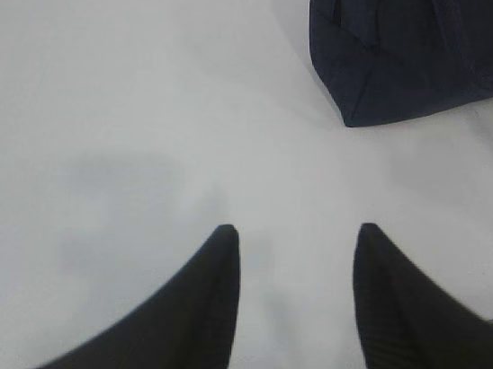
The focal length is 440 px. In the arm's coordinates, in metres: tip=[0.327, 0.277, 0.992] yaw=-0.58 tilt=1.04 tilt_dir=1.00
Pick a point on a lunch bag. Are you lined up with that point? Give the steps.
Lunch bag: at (432, 22)
Going straight down, the gripper lands: below the image
Gap right in the image ≈ 0.101 m
Gap up in the image ≈ 0.220 m
Image right, in the arm's axes = (cos(yaw), sin(yaw)) = (cos(-0.58), sin(-0.58)) = (0.836, -0.548)
Image up, in the arm's axes = (-sin(yaw), cos(yaw)) = (0.548, 0.836)
Move = gap right × image right + gap up × image up = 0.101 × (0.836, -0.548) + 0.220 × (0.548, 0.836) = (0.205, 0.129) m
Target = tip + move = (0.327, 0.277) + (0.205, 0.129) = (0.532, 0.406) m
Distance to move = √(0.205² + 0.129²) = 0.242 m
Lined up (within 0.02 m)? 0.242 ≥ 0.02, so no
